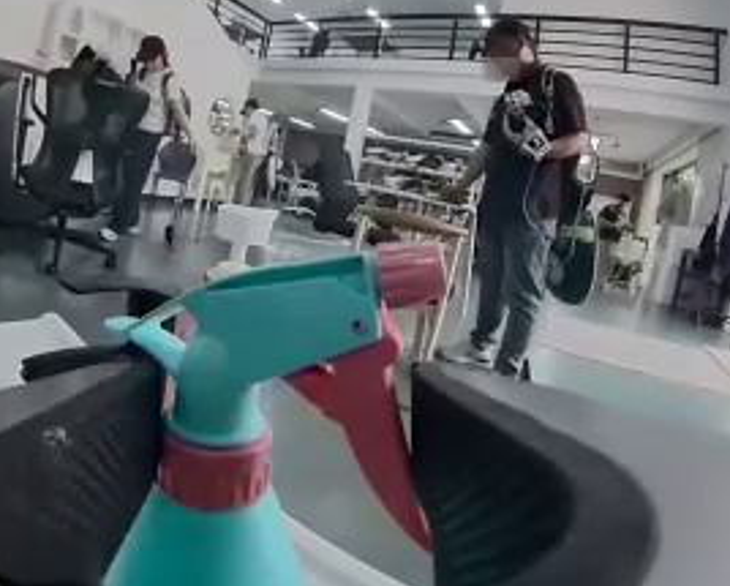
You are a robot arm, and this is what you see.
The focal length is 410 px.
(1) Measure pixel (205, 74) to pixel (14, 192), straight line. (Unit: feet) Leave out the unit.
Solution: 11.2
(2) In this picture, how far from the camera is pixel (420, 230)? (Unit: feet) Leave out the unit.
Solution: 4.7
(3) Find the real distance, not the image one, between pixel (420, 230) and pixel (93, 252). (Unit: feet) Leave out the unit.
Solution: 7.4
